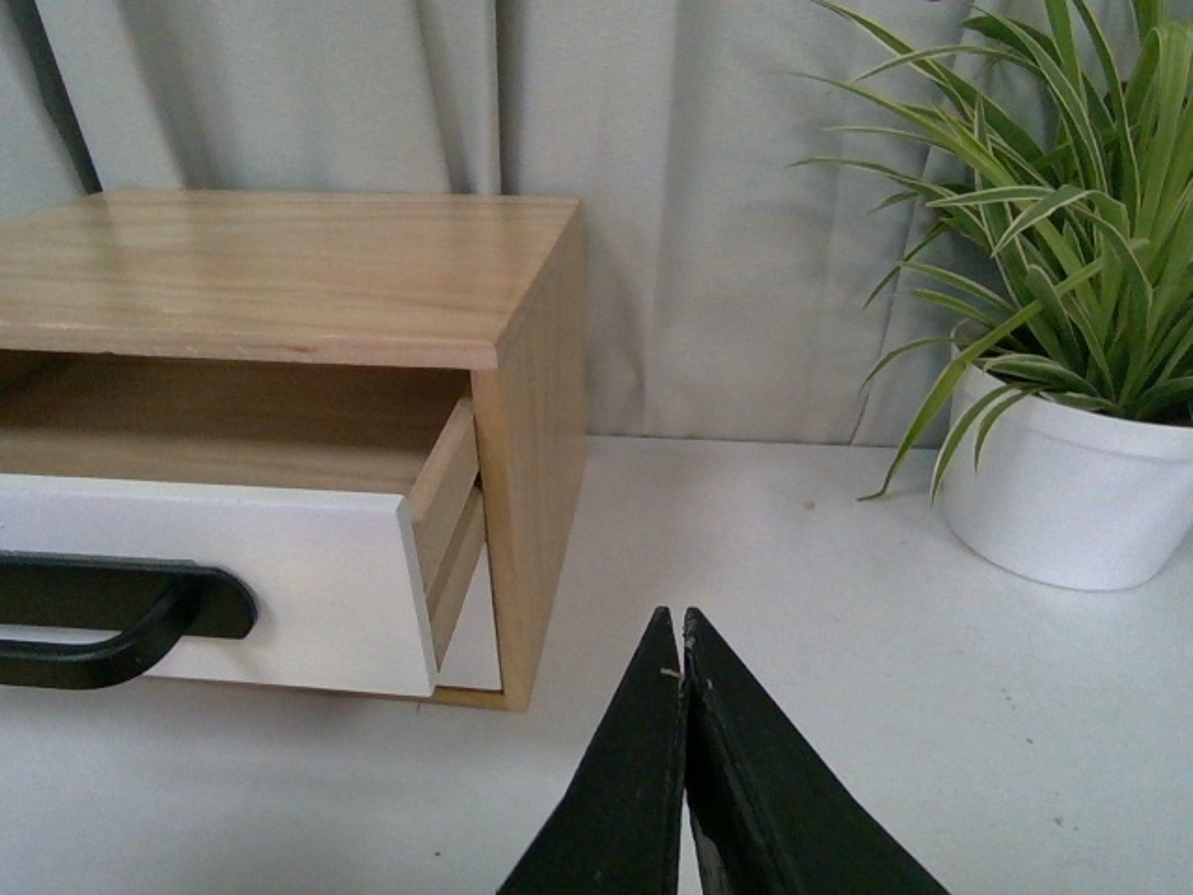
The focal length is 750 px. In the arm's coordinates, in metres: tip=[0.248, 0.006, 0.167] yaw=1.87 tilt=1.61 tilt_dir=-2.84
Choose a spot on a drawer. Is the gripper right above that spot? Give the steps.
Drawer: pixel (317, 580)
Where the gripper would land: below the picture
Gap right in the picture ≈ -0.095 m
Gap up in the picture ≈ 0.105 m
Picture right, in the arm's axes = (cos(yaw), sin(yaw)) = (cos(1.87), sin(1.87)) = (-0.295, 0.956)
Picture up, in the arm's axes = (-sin(yaw), cos(yaw)) = (-0.956, -0.295)
Move = gap right × picture right + gap up × picture up = -0.095 × (-0.295, 0.956) + 0.105 × (-0.956, -0.295) = (-0.072, -0.122) m
Target = tip + move = (0.248, 0.006) + (-0.072, -0.122) = (0.176, -0.116) m
Length of the move = √((-0.072)² + (-0.122)²) = 0.142 m
Lined up (within 0.02 m)? 0.142 ≥ 0.02, so no
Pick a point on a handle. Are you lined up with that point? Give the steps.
Handle: pixel (112, 616)
Where the gripper would land: below the picture
Gap right in the picture ≈ -0.165 m
Gap up in the picture ≈ 0.105 m
Picture right, in the arm's axes = (cos(yaw), sin(yaw)) = (cos(1.87), sin(1.87)) = (-0.295, 0.956)
Picture up, in the arm's axes = (-sin(yaw), cos(yaw)) = (-0.956, -0.295)
Move = gap right × picture right + gap up × picture up = -0.165 × (-0.295, 0.956) + 0.105 × (-0.956, -0.295) = (-0.052, -0.189) m
Target = tip + move = (0.248, 0.006) + (-0.052, -0.189) = (0.196, -0.183) m
Length of the move = √((-0.052)² + (-0.189)²) = 0.196 m
Lined up (within 0.02 m)? 0.196 ≥ 0.02, so no
